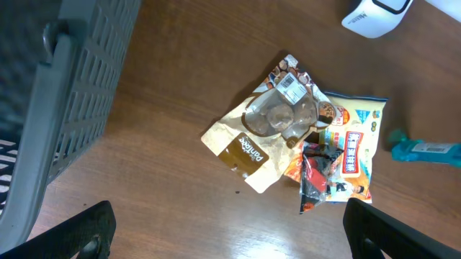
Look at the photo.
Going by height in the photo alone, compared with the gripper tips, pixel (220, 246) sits lower.
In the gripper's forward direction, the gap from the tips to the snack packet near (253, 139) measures 29.7 cm.
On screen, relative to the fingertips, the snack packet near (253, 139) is higher.
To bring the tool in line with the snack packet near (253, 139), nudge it right.
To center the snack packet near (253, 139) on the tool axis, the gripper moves 3.9 cm to the right and 12.6 cm down.
